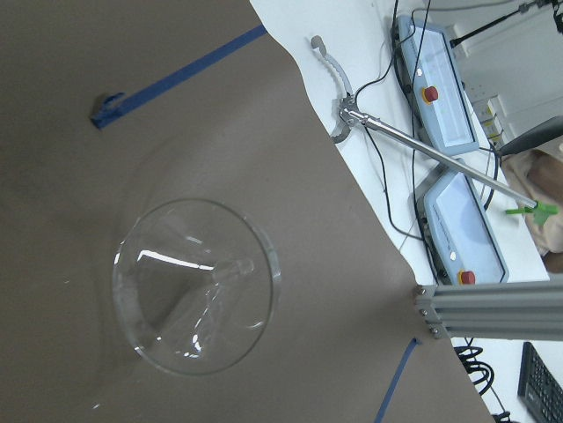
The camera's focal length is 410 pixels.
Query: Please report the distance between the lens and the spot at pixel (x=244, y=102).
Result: 397 mm
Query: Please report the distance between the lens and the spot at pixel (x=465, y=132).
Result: 919 mm
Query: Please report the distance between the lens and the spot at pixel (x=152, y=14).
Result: 346 mm
